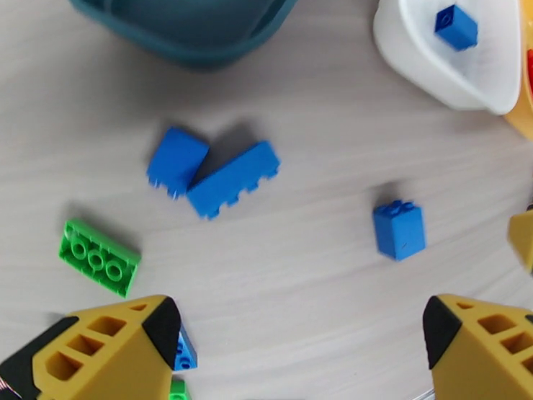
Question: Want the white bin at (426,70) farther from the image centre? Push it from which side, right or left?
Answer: Left.

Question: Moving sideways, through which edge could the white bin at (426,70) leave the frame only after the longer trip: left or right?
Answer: Left.

